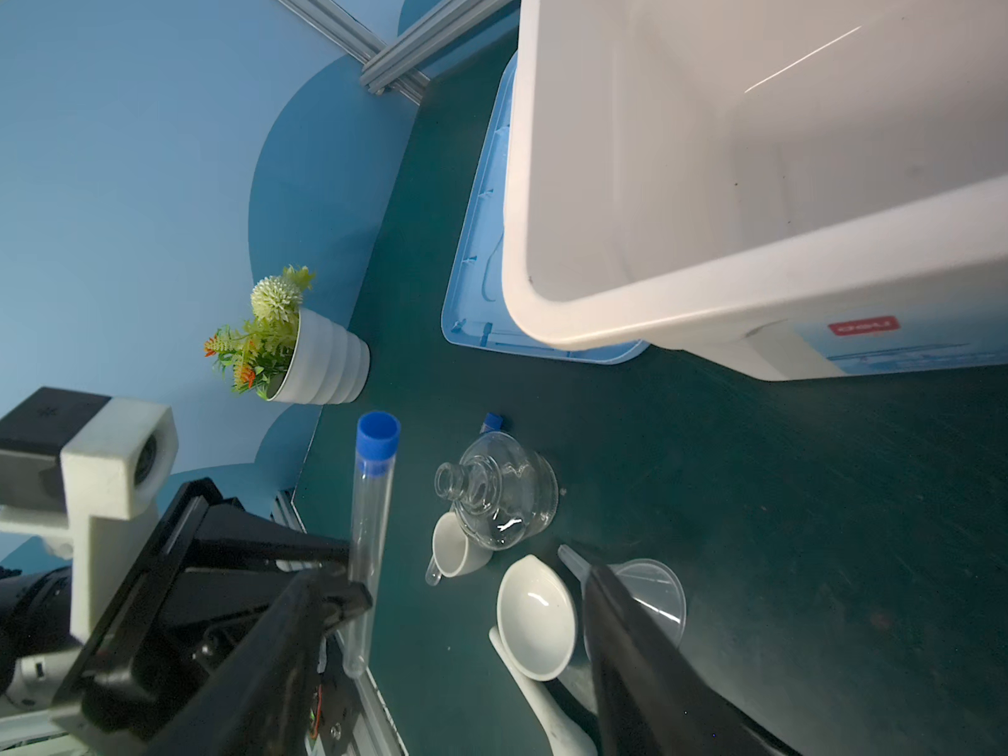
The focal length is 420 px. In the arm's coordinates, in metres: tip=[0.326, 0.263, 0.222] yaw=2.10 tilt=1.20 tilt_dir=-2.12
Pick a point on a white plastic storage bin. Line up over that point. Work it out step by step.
White plastic storage bin: at (774, 203)
Spot straight below the gripper: (759, 584)
Gap right in the image ≈ 0.069 m
Gap up in the image ≈ 0.184 m
Image right, in the arm's axes = (cos(yaw), sin(yaw)) = (cos(2.10), sin(2.10)) = (-0.505, 0.863)
Image up, in the arm's axes = (-sin(yaw), cos(yaw)) = (-0.863, -0.505)
Move = gap right × image right + gap up × image up = 0.069 × (-0.505, 0.863) + 0.184 × (-0.863, -0.505) = (-0.194, -0.033) m
New position = tip + move = (0.326, 0.263) + (-0.194, -0.033) = (0.132, 0.230) m
Length of the move = √((-0.194)² + (-0.033)²) = 0.197 m
Already lined up (within 0.02 m)? 0.197 ≥ 0.02, so no
